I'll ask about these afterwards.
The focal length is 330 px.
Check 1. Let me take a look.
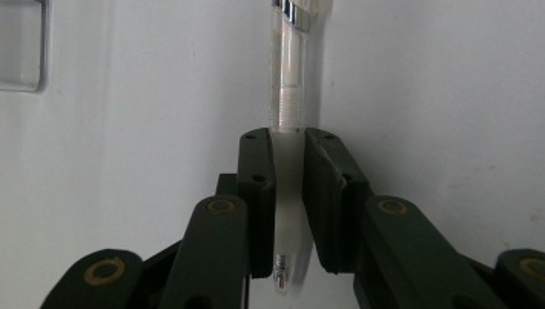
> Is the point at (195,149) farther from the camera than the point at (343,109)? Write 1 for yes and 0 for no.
1
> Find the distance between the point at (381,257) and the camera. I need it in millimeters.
65
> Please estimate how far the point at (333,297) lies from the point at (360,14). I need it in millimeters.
92
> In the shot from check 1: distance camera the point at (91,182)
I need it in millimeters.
154
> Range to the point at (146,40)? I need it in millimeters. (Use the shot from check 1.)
133
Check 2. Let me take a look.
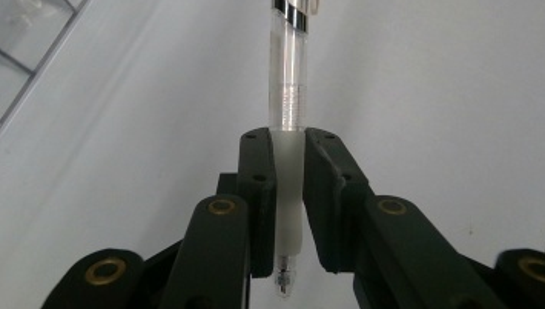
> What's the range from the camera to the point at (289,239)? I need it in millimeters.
103
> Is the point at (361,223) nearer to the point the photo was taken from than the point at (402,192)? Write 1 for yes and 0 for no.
1
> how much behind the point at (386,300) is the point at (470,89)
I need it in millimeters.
122
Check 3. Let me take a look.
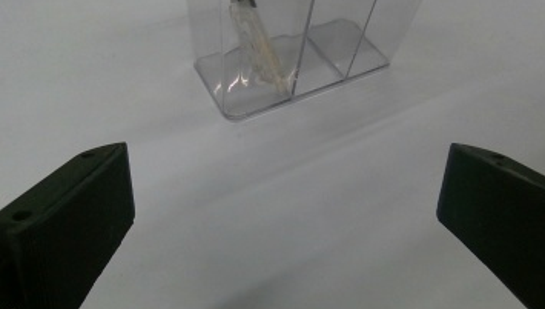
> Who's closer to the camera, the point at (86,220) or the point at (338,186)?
point at (86,220)
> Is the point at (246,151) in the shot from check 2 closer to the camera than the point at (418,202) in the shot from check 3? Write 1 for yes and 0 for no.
1
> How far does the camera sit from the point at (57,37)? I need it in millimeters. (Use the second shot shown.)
177
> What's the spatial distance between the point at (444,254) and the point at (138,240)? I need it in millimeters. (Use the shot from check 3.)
146
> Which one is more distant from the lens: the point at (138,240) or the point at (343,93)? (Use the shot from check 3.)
point at (343,93)
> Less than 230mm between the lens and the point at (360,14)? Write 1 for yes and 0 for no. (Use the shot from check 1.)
1
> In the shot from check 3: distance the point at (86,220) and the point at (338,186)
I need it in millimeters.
131
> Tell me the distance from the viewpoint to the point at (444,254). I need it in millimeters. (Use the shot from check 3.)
163
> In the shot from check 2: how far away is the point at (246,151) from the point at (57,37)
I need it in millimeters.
152
